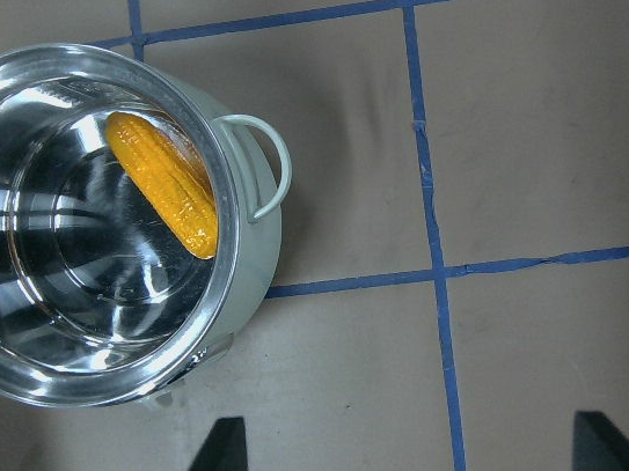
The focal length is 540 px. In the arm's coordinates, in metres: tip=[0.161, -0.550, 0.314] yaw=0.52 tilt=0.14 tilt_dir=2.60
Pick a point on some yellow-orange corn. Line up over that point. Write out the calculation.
Yellow-orange corn: pixel (165, 182)
Where the gripper would land: (405, 307)
Gap right in the picture ≈ -0.180 m
Gap up in the picture ≈ 0.106 m
Picture right, in the arm's axes = (cos(yaw), sin(yaw)) = (cos(0.52), sin(0.52)) = (0.868, 0.497)
Picture up, in the arm's axes = (-sin(yaw), cos(yaw)) = (-0.497, 0.868)
Move = gap right × picture right + gap up × picture up = -0.180 × (0.868, 0.497) + 0.106 × (-0.497, 0.868) = (-0.209, 0.003) m
New position = tip + move = (0.161, -0.550) + (-0.209, 0.003) = (-0.048, -0.547) m
Length of the move = √((-0.209)² + 0.003²) = 0.209 m
Lined up already (within 0.02 m)? 0.209 ≥ 0.02, so no
